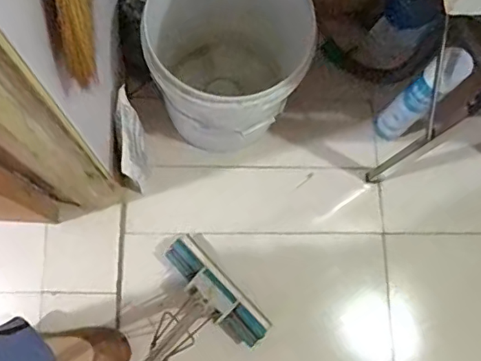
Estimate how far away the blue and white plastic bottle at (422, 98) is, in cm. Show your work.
Edges: (377, 135), (468, 53)
Physical size: about 25.1 cm
Size in pixels = sqrt((468 - 377)^2 + (135 - 53)^2) = 122 px
Focal length: about 520 px
Depth = focal length * physical size / size in pixels = 520 * 25.1 / 122 = 107.0 cm
